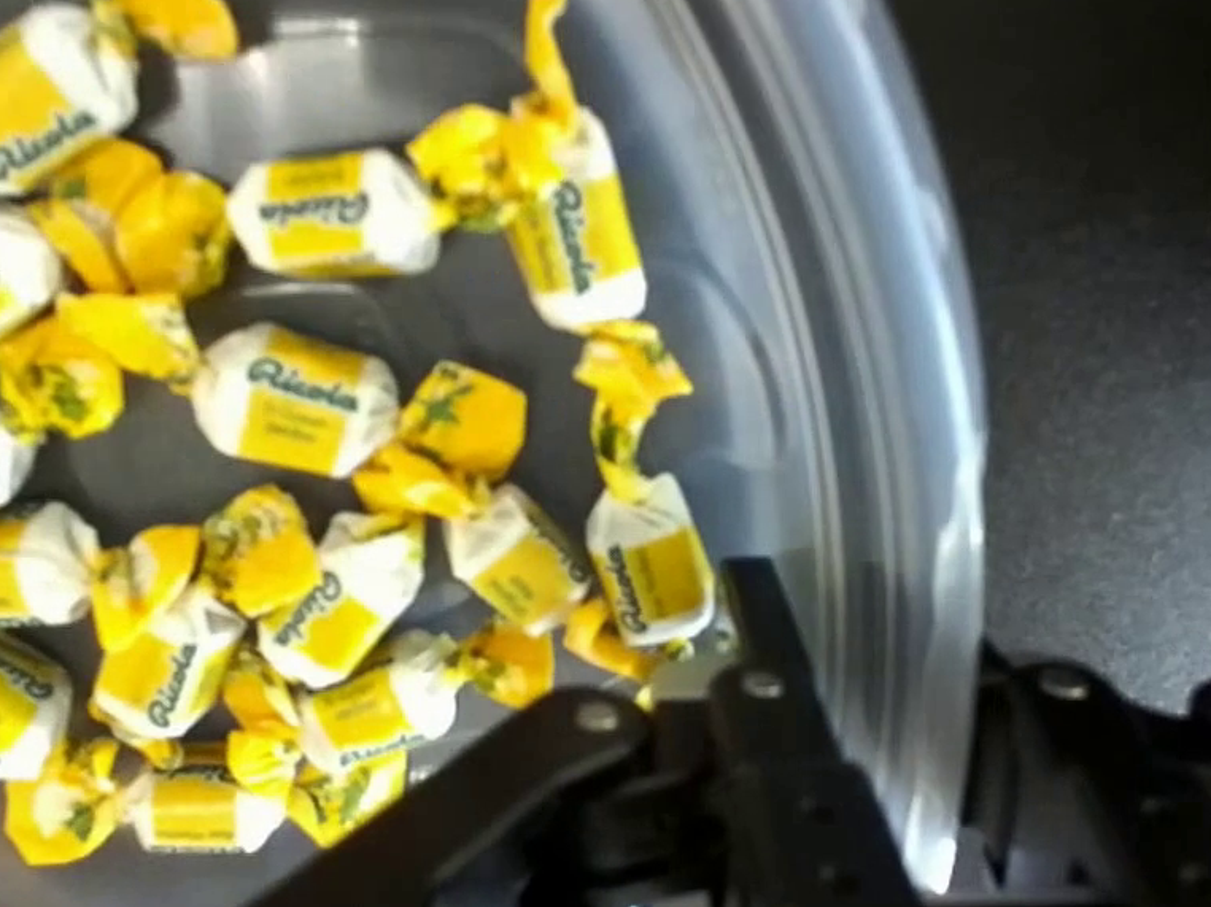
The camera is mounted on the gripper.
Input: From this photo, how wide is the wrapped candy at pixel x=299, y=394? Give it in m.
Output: To fit around the wrapped candy at pixel x=299, y=394, the fingers should spread 0.020 m.
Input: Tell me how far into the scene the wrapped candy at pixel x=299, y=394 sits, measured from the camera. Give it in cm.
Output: Along the camera's viewing axis, the wrapped candy at pixel x=299, y=394 is 16.8 cm out.
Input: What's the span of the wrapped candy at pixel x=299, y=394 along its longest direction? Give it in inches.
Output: Judging from the image, the wrapped candy at pixel x=299, y=394 is about 1.1 in long.
